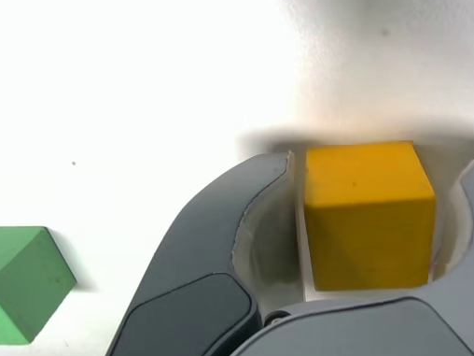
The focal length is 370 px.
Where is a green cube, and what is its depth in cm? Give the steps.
Location: (34, 274)
Endpoints: (35, 227), (35, 336)
Size in the image = 336 - 227 = 109 px
Real size ~ 5.2 cm
Depth = focal length * real size / size in the image = 370 * 5.2 / 109 = 17.7 cm
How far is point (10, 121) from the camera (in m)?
0.150
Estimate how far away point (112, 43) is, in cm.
12.9
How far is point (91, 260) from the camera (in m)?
0.191
